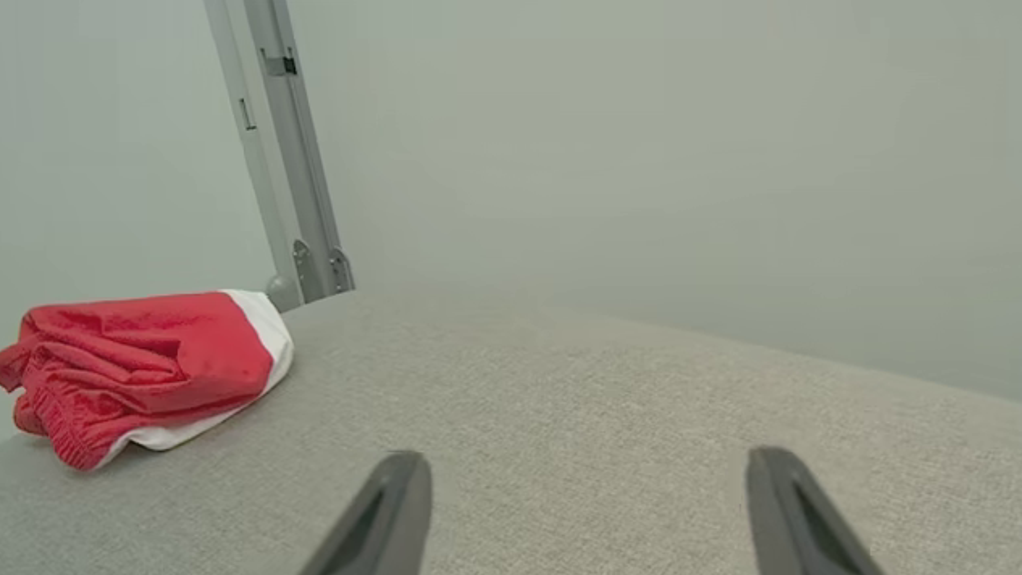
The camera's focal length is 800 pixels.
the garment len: 16 cm
